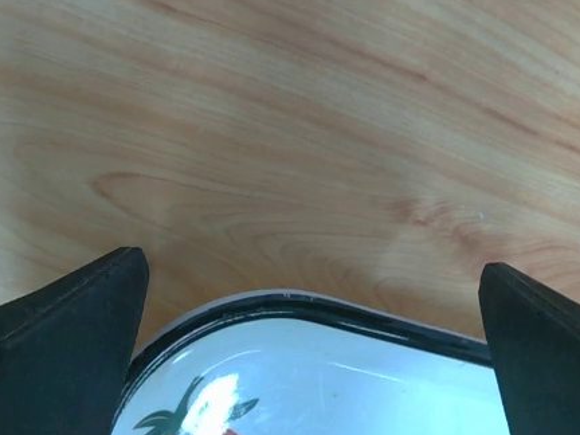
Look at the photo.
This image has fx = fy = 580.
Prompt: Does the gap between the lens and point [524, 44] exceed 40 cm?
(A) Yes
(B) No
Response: B

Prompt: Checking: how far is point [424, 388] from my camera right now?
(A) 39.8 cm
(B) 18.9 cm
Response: B

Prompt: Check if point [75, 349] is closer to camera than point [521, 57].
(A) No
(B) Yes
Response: B

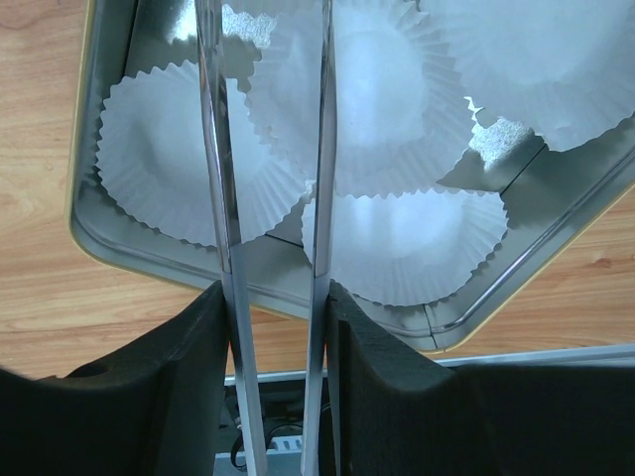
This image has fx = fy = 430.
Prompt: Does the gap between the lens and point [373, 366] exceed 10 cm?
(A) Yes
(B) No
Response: B

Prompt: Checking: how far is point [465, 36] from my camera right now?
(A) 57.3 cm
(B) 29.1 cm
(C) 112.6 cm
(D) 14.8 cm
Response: D

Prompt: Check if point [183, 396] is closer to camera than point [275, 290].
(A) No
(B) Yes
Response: B

